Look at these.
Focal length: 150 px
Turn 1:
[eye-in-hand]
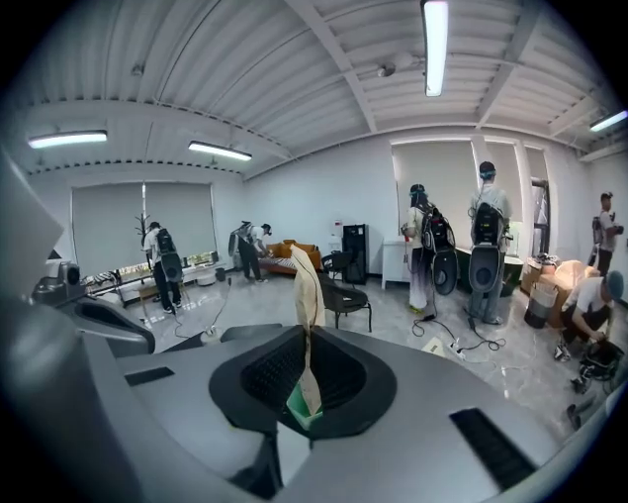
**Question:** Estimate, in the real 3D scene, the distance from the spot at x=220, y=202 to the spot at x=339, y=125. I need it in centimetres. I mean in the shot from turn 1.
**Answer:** 343 cm or so.

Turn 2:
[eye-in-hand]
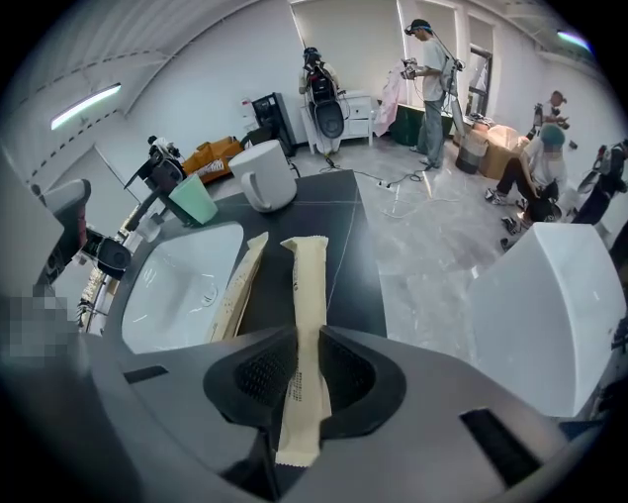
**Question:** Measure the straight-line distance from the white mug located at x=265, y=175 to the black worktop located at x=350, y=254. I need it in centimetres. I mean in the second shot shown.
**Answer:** Straight line: 15 cm.

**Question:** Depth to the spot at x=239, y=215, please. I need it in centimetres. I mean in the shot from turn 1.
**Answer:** Somewhere near 403 cm.

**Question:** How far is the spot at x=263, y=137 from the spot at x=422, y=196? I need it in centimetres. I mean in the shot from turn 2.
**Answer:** roughly 210 cm

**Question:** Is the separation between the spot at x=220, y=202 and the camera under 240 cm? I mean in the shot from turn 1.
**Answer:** No

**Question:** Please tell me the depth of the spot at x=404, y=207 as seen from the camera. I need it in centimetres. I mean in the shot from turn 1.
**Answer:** About 237 cm from the camera.

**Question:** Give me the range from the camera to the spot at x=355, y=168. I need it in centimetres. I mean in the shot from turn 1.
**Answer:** Approximately 257 cm.

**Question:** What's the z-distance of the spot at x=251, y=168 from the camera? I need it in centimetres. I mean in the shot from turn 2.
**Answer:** Looks like 17 cm.

